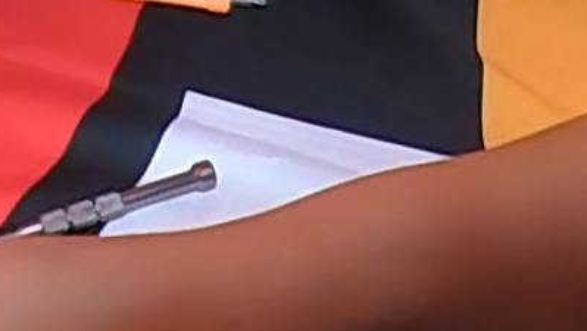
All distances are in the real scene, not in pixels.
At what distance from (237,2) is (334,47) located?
0.056m

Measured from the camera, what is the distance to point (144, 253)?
0.800 ft

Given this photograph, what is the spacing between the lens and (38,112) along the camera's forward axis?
1.348ft

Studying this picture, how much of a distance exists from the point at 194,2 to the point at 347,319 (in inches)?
10.67

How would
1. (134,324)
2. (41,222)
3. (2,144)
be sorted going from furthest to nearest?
(2,144)
(41,222)
(134,324)

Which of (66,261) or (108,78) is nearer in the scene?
(66,261)

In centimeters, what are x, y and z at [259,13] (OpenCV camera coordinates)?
(-1.7, -7.8, 48.7)

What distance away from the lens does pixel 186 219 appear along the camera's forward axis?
0.377 meters

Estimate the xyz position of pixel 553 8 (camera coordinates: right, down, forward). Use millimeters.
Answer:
(132, -81, 499)

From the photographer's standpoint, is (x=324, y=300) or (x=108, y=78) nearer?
(x=324, y=300)

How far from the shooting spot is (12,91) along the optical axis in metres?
0.419

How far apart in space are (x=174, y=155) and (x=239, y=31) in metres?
0.103

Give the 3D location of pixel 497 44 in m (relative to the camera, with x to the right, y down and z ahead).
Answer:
(0.102, -0.061, 0.489)

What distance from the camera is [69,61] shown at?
44.1cm

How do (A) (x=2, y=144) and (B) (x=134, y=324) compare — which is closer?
(B) (x=134, y=324)

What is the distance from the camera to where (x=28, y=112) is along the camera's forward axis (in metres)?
0.411

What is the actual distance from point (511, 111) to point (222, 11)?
0.491 feet

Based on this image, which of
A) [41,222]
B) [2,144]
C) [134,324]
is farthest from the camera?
[2,144]

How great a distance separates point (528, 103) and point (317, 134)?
11.0 cm

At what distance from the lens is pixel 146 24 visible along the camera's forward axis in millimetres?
470

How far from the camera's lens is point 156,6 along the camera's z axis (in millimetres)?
477

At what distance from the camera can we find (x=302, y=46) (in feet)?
1.566

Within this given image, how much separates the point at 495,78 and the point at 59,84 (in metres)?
0.206
